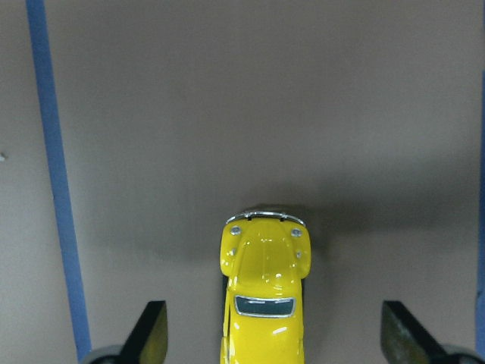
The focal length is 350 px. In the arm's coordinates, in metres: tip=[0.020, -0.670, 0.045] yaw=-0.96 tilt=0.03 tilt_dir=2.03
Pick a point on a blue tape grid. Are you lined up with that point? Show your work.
Blue tape grid: pixel (227, 114)
Going straight down, the gripper lands at: (270, 299)
Offset right in the picture ≈ -0.021 m
Offset up in the picture ≈ 0.092 m
Picture right, in the arm's axes = (cos(yaw), sin(yaw)) = (cos(-0.96), sin(-0.96)) = (0.574, -0.819)
Picture up, in the arm's axes = (-sin(yaw), cos(yaw)) = (0.819, 0.574)
Move = offset right × picture right + offset up × picture up = -0.021 × (0.574, -0.819) + 0.092 × (0.819, 0.574) = (0.063, 0.070) m
Goal = tip + move = (0.020, -0.670) + (0.063, 0.070) = (0.083, -0.600) m
Distance to move = √(0.063² + 0.070²) = 0.094 m
Lined up (within 0.02 m)? 0.094 ≥ 0.02, so no
